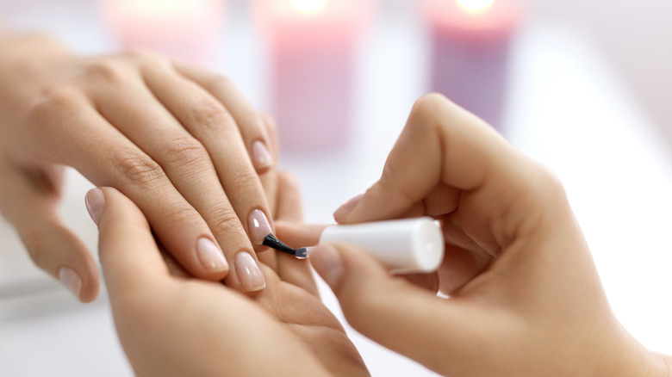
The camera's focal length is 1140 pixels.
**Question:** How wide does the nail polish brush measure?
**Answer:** 1.5 centimeters

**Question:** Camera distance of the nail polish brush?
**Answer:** 37.5 centimeters

